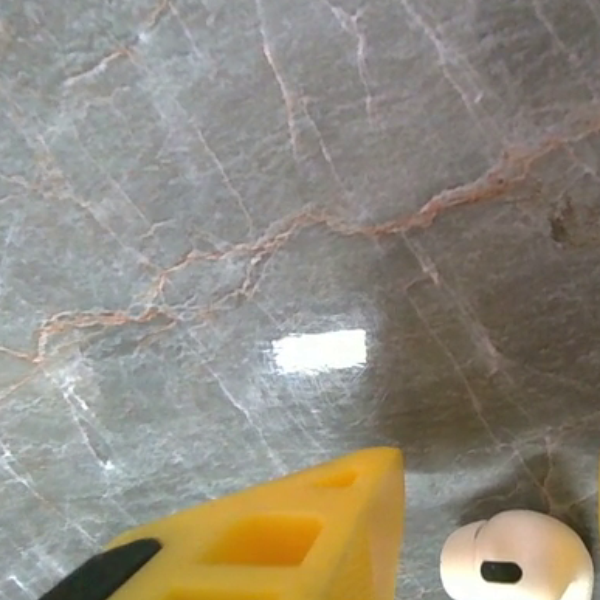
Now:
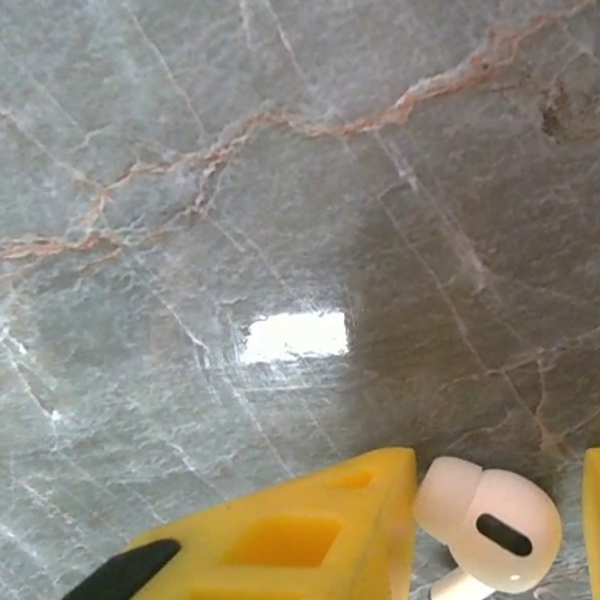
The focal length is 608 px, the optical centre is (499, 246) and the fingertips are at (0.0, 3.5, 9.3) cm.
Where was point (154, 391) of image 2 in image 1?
[197, 448]
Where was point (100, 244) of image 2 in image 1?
[157, 318]
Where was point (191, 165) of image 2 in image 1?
[240, 254]
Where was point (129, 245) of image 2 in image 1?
[183, 320]
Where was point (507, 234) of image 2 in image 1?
[518, 325]
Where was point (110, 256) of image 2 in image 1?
[166, 329]
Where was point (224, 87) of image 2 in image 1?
[272, 191]
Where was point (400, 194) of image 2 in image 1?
[423, 287]
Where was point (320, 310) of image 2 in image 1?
[349, 383]
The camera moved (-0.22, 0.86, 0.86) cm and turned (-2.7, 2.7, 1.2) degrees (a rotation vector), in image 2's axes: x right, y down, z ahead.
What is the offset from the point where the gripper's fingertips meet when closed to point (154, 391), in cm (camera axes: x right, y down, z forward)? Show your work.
Same point in image 1: (197, 448)
Lens distortion: small
With the camera's turn undone = (197, 448) rotated by (2.7, -2.7, -1.2) degrees = (169, 428)
Disparity in y = 428 - 391 = 37 px
Pixels from centre = 428 - 246 = 182 px
Depth = (focal length * move down - pixels from centre * move ahead) / disparity = (608 * 0.86 - 182 * 0.86) / 37 = (522.88 - 156.52) / 37 = 366.36 / 37 = 9.9 cm
Right of the camera = (x - centre x) * depth / focal length = (154 - 499) * 9.9 / 608 = -5.6 cm
Down from the camera = (y - centre y) * depth / focal length = (391 - 246) * 9.9 / 608 = 2.4 cm
Offset = (right, down, depth) - fingertips = (-5.6, 2.4, 9.9) - (0.0, 3.5, 9.3) = (-5.6, -1.1, 0.6) cm
Would the fingertips close on that exact spot? no
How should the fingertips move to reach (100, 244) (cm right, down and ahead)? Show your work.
Same point in image 1: (157, 318)
Lens distortion: small
With the camera's turn undone = (157, 318) rotated by (2.7, -2.7, -1.2) degrees = (121, 298)
Disparity in y = 298 - 244 = 54 px
Pixels from centre = 298 - 246 = 52 px
Depth = (focal length * move down - pixels from centre * move ahead) / disparity = (608 * 0.86 - 52 * 0.86) / 54 = (522.88 - 44.72) / 54 = 478.16 / 54 = 8.9 cm
Right of the camera = (x - centre x) * depth / focal length = (100 - 499) * 8.9 / 608 = -5.8 cm
Down from the camera = (y - centre y) * depth / focal length = (244 - 246) * 8.9 / 608 = 0.0 cm
Offset = (right, down, depth) - fingertips = (-5.8, 0.0, 8.9) - (0.0, 3.5, 9.3) = (-5.8, -3.5, -0.4) cm
Would the fingertips close on that exact spot? no
